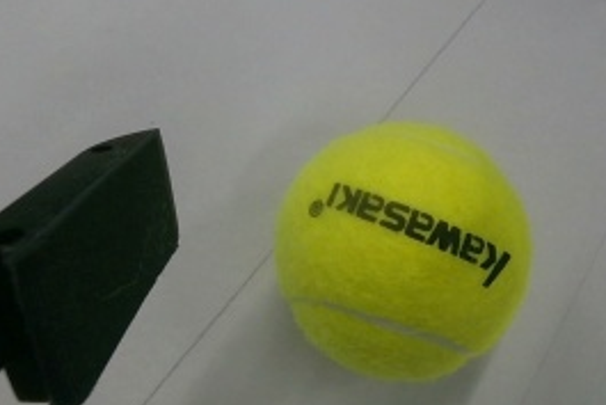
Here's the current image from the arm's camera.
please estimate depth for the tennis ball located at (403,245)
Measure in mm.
102 mm.

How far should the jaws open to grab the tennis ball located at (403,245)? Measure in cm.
6.0 cm.

